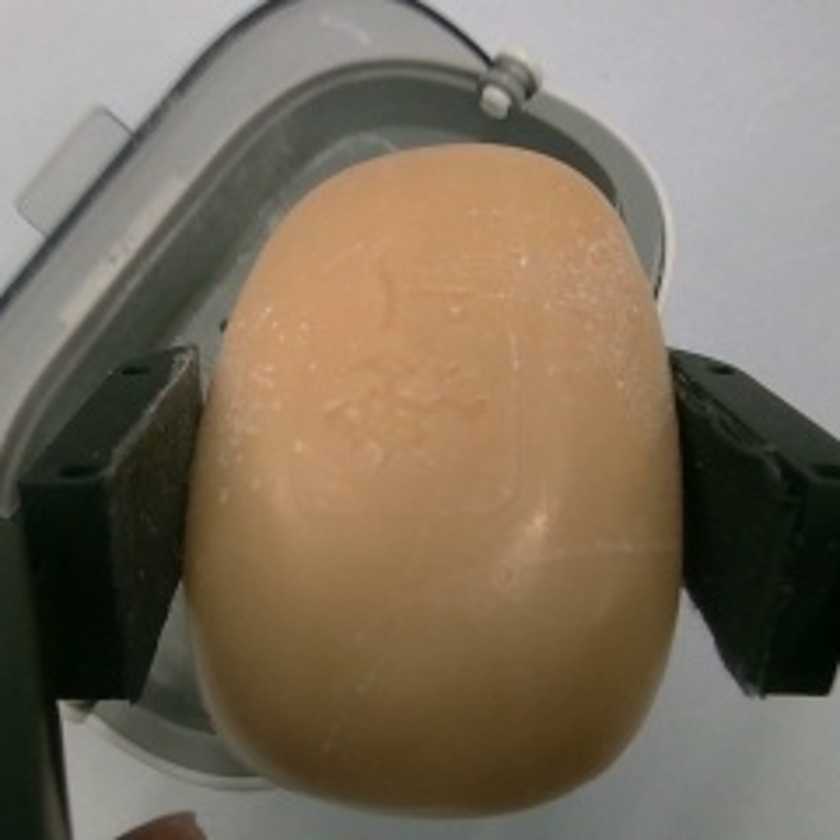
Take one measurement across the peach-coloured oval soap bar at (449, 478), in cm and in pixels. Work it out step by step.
Physical size ~ 5.5 cm
Edge pixels: (197, 466), (676, 490)
Size in pixels = sqrt((676 - 197)**2 + (490 - 466)**2) = 480 px
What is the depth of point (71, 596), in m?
0.076
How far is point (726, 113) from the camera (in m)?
0.184
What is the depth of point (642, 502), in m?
0.082
